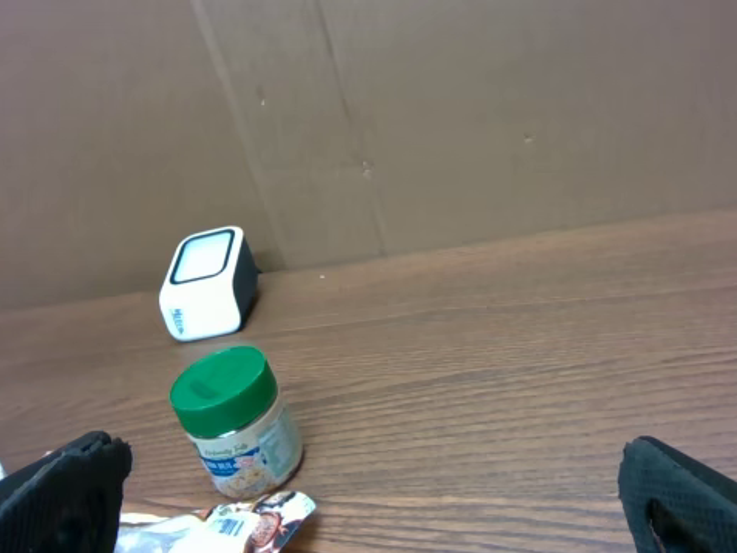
Prompt: Could you work out how far sideways the hand has to go to line up with the jar at (227, 402)? Measure in cm. Number only. Positive means right.
Response: -9.6

Prompt: How far forward must the end effector still travel before its fingertips come level with the jar at (227, 402)? Measure in cm. Number only.
Response: 17.3

